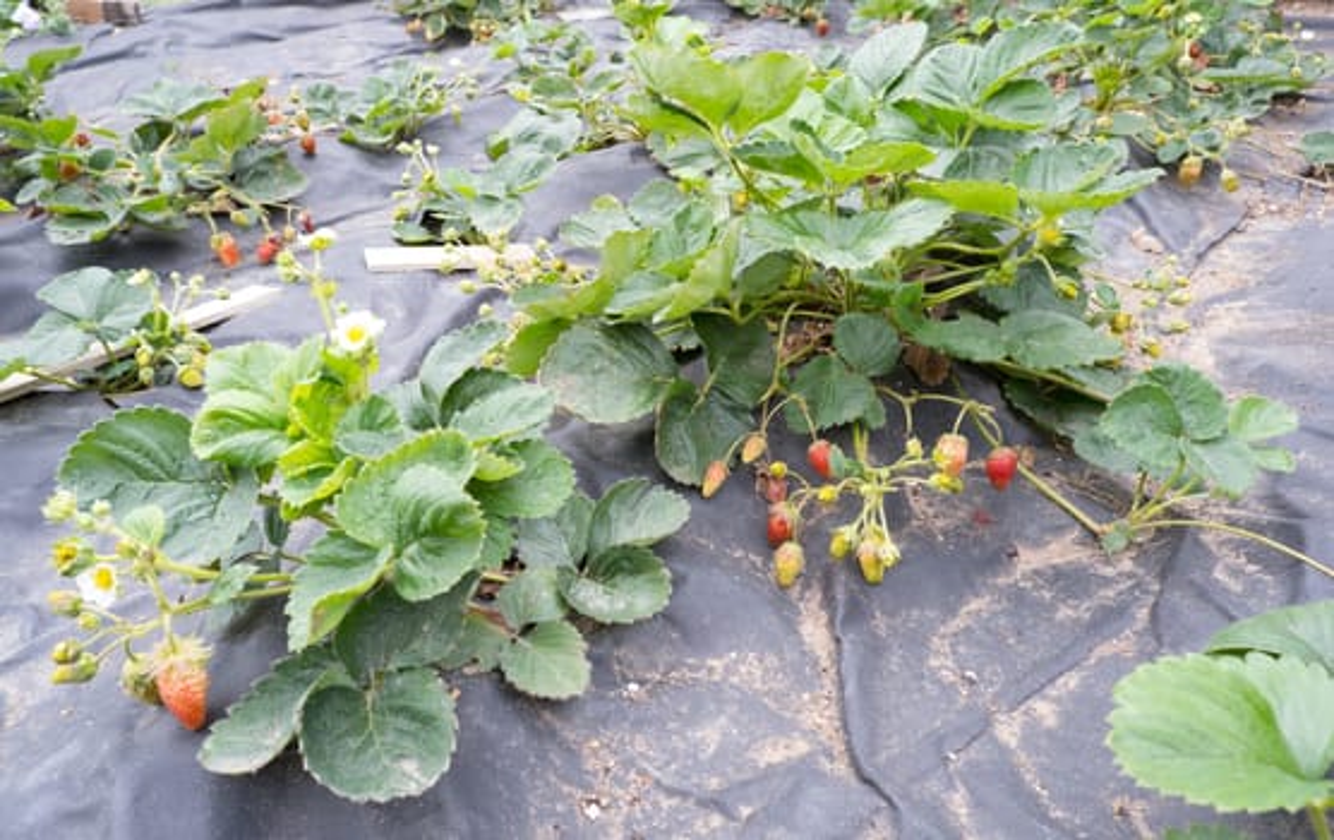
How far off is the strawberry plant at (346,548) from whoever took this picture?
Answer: About 48.6 cm
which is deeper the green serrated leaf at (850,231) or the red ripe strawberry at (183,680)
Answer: The green serrated leaf
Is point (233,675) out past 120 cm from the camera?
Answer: No
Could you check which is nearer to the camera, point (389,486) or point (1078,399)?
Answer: Point (389,486)
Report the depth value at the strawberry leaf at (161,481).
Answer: About 53.2 cm
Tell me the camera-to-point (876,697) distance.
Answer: About 57.4 cm
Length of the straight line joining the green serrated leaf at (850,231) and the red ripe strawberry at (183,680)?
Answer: About 37.7 cm
